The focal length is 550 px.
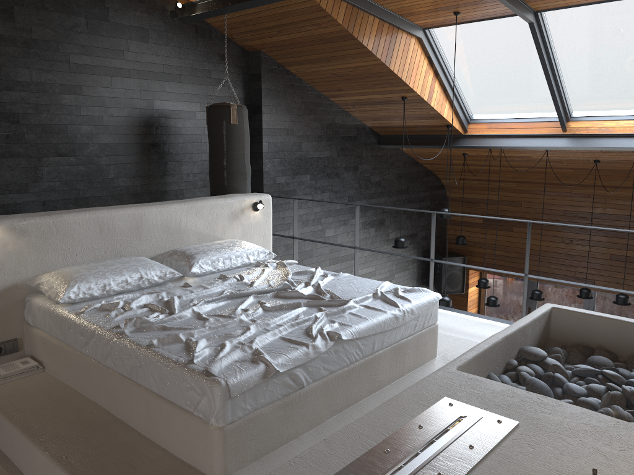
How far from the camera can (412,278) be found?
9.62 meters

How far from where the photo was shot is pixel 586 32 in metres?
5.63

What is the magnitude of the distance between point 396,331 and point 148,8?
427cm

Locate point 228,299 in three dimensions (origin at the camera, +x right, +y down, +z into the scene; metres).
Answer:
(-0.54, 0.38, 3.37)

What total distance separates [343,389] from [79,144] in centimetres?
369

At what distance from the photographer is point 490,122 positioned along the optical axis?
7.32 meters

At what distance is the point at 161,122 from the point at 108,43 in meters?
0.91

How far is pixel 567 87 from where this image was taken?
6.35 metres

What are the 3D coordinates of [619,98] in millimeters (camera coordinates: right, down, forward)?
(3388, -1551, 6150)

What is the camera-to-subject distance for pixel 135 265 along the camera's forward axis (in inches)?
142

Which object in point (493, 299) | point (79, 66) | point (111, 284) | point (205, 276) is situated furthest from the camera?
point (493, 299)

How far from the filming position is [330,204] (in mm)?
7722

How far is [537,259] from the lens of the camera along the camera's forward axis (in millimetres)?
9264

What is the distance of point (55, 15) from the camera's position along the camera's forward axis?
4.83 m

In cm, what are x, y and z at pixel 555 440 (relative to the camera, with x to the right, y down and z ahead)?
(82, 70, 188)

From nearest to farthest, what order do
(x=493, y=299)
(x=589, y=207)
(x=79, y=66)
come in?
(x=79, y=66) → (x=493, y=299) → (x=589, y=207)

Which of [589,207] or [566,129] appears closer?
[566,129]

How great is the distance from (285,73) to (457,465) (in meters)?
5.81

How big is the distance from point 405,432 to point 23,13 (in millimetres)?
4659

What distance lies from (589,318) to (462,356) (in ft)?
3.68

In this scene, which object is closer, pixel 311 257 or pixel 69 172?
pixel 69 172

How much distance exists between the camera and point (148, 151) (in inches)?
224
